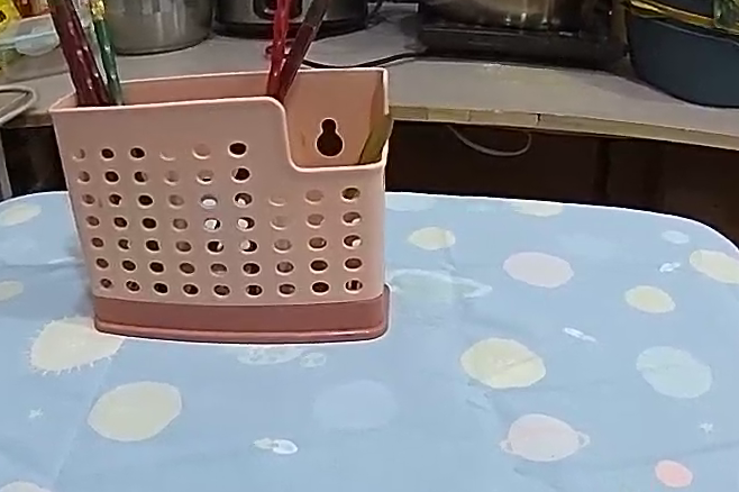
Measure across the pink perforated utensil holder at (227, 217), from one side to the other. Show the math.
Real span ≈ 16.0 cm
Opposite edges: (219, 75), (224, 341)
Span in pixels = √((224 − 219)² + (341 − 75)²) = 266 px
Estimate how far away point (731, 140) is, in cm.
65.3
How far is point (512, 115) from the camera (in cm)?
67.8
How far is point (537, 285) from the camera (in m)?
0.45
